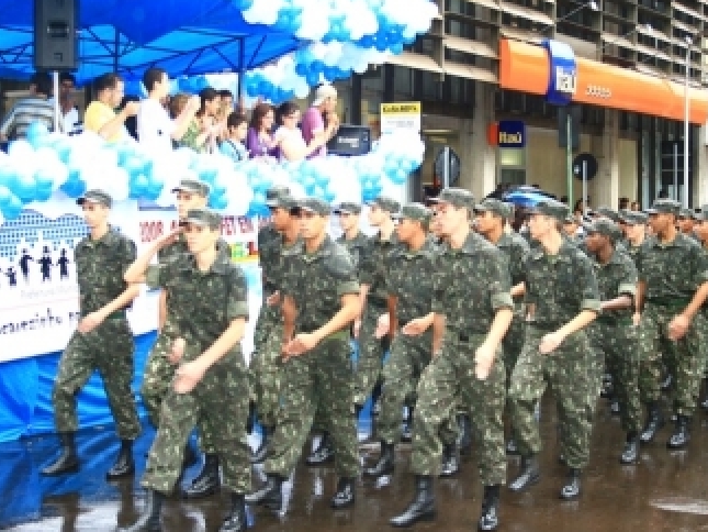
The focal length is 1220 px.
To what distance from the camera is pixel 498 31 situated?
2407cm

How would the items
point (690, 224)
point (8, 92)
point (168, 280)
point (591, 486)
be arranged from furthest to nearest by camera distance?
1. point (8, 92)
2. point (690, 224)
3. point (591, 486)
4. point (168, 280)

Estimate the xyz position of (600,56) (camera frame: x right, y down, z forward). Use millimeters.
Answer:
(6155, -5211, 30364)

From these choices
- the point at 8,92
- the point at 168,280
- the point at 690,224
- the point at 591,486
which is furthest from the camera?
the point at 8,92

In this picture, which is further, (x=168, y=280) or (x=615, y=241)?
(x=615, y=241)

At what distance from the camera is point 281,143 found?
1300 cm

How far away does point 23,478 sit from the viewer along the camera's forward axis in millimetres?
8508

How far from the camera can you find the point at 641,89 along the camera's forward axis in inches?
1172

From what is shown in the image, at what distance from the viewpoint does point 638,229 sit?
1029 centimetres

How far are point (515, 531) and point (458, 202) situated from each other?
1.98 meters

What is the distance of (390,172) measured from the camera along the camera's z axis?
14068 millimetres

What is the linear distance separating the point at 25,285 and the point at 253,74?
779 cm

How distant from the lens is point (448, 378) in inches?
286

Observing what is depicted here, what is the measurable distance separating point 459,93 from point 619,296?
16754mm

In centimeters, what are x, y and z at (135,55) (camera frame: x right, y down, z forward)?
(-281, -270, 1572)

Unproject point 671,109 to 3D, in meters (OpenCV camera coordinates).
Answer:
(8.31, -4.10, 31.88)

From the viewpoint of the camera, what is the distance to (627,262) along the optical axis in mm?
9149

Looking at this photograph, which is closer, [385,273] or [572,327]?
[572,327]

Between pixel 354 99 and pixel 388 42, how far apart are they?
789cm

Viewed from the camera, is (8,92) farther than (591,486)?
Yes

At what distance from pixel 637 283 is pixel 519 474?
1.76 metres

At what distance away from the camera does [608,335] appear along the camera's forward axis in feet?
30.8

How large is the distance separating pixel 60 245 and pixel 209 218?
131 inches
